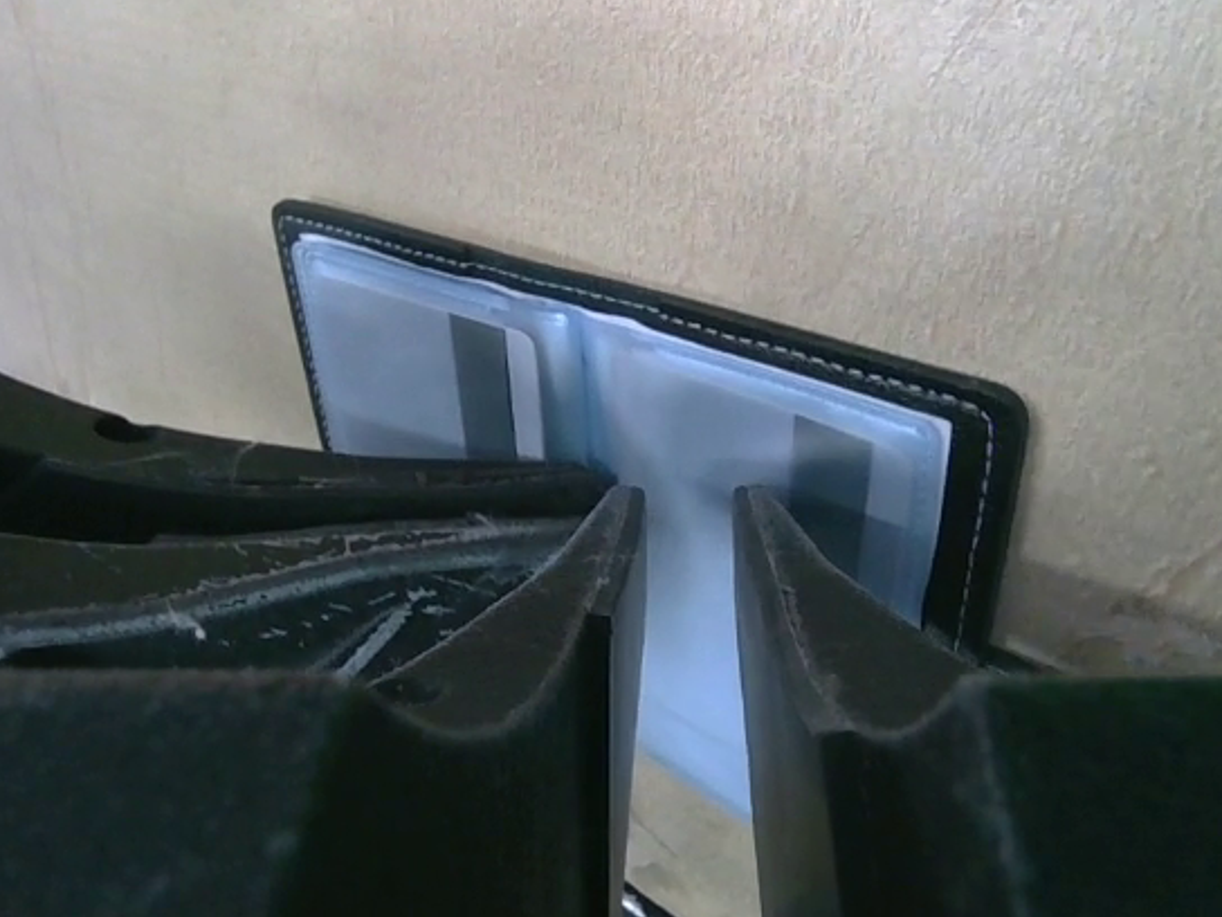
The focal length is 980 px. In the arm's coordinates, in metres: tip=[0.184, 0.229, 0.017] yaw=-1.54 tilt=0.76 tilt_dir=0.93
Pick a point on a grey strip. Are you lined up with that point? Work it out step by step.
Grey strip: at (481, 358)
Where the gripper would land if it went straight down: (726, 477)
Offset right in the picture ≈ -0.054 m
Offset up in the picture ≈ 0.008 m
Picture right, in the arm's axes = (cos(yaw), sin(yaw)) = (cos(-1.54), sin(-1.54)) = (0.031, -1.000)
Picture up, in the arm's axes = (-sin(yaw), cos(yaw)) = (1.000, 0.031)
Move = offset right × picture right + offset up × picture up = -0.054 × (0.031, -1.000) + 0.008 × (1.000, 0.031) = (0.006, 0.054) m
Goal = tip + move = (0.184, 0.229) + (0.006, 0.054) = (0.190, 0.283) m
Distance to move = √(0.006² + 0.054²) = 0.054 m
Lined up (within 0.02 m)? 0.054 ≥ 0.02, so no
